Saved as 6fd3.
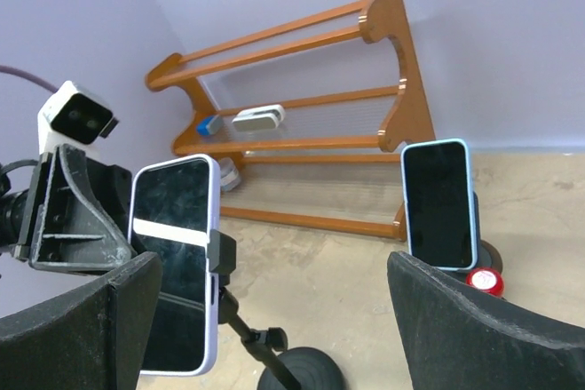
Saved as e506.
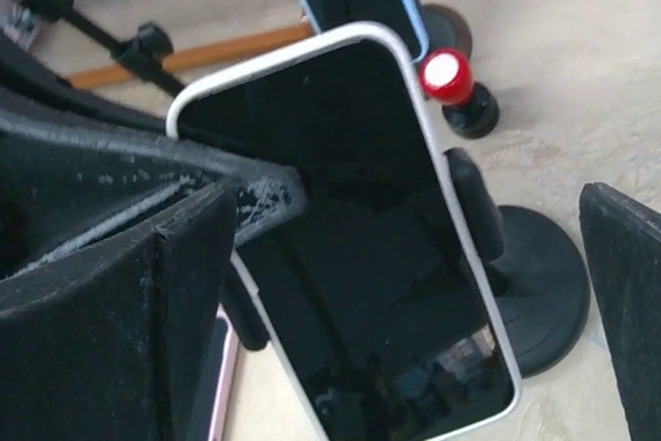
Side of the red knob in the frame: right.
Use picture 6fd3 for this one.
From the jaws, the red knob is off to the right as seen in the photo.
